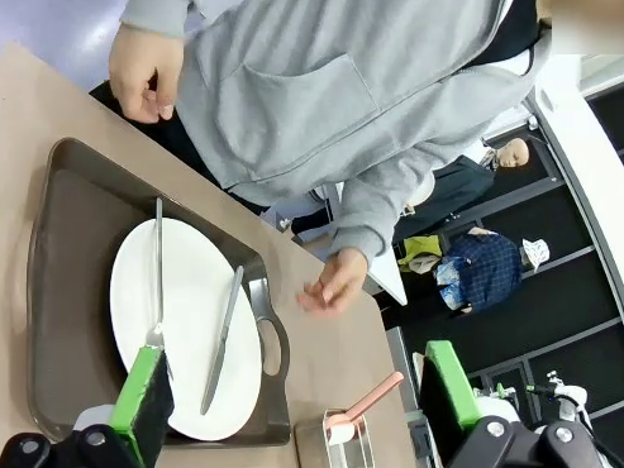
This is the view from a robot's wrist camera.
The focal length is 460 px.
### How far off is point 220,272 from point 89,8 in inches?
74.0 inches

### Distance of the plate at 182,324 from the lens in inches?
19.4 inches

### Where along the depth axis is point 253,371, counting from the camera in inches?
22.4 inches

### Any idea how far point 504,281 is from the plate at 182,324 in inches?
118.8 inches

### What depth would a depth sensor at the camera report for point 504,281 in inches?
121.5 inches

